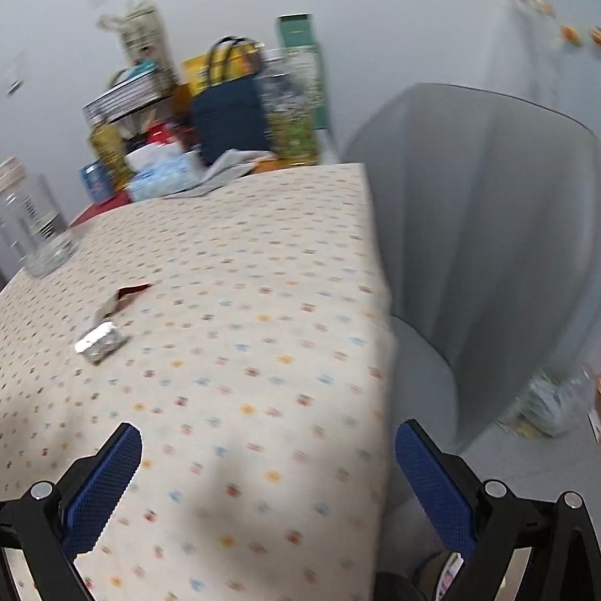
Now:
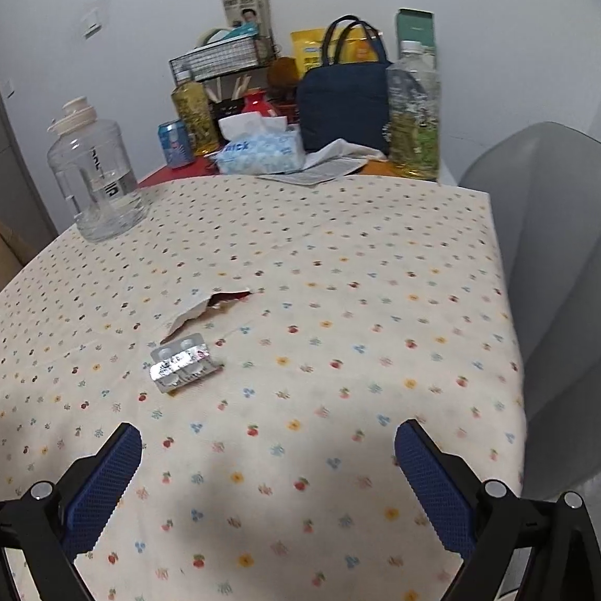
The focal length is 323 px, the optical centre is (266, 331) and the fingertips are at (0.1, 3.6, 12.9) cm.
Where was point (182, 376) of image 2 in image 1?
[101, 346]
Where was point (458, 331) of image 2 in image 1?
[313, 275]
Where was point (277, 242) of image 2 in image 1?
[174, 245]
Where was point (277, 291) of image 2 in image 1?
[170, 279]
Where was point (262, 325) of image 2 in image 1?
[158, 305]
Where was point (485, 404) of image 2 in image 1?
[335, 324]
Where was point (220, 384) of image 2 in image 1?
[129, 350]
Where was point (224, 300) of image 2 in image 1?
[130, 293]
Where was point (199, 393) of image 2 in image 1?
[113, 359]
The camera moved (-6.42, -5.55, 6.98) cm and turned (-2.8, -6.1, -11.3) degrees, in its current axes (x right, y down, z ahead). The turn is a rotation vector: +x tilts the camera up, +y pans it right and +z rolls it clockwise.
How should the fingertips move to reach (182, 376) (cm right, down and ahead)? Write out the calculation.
Same point in image 1: (101, 346)
Lens distortion: significant, but it mostly cancels in the depth
With the camera's turn undone = (101, 346) rotated by (2.8, 6.1, 11.3) degrees = (144, 302)
Disparity in y = 302 − 376 = -74 px
Pixels from centre = 302 − 331 = -29 px
Depth = (focal length × move down − pixels from centre × move ahead) ÷ disparity = (323 × (-5.55) − (-29) × 6.98) ÷ (-74) = (-1792.65 − (-202.42)) ÷ (-74) = -1590.23 ÷ (-74) = 21.5 cm
Right of the camera ≈ -5.8 cm
Down from the camera ≈ 3.1 cm
Offset = (right, down, depth) − fingertips = (-5.8, 3.1, 21.5) − (0.1, 3.6, 12.9) = (-5.9, -0.5, 8.6) cm
If I closed now, would that point be between the fingertips? no
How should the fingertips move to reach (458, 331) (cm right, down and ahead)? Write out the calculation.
Same point in image 1: (313, 275)
Lens distortion: too large to triangulate
Estimated depth ≈ 21.7 cm
Right of the camera ≈ 14.8 cm
Down from the camera ≈ 0.0 cm
Offset = (right, down, depth) − fingertips = (14.8, 0.0, 21.7) − (0.1, 3.6, 12.9) = (14.7, -3.6, 8.8) cm
If I closed now, would that point be between the fingertips? no
